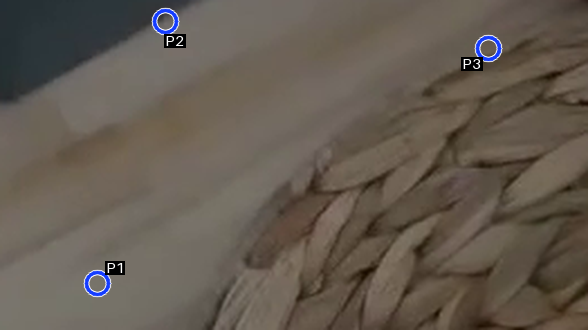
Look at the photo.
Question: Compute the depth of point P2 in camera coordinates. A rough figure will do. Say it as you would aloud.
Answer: two hundred forty-six millimetres

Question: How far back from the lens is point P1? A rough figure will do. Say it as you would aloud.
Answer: two hundred eighteen millimetres

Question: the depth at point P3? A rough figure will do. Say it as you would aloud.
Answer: two hundred forty-three millimetres

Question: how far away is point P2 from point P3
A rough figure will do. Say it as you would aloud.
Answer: one hundred six millimetres

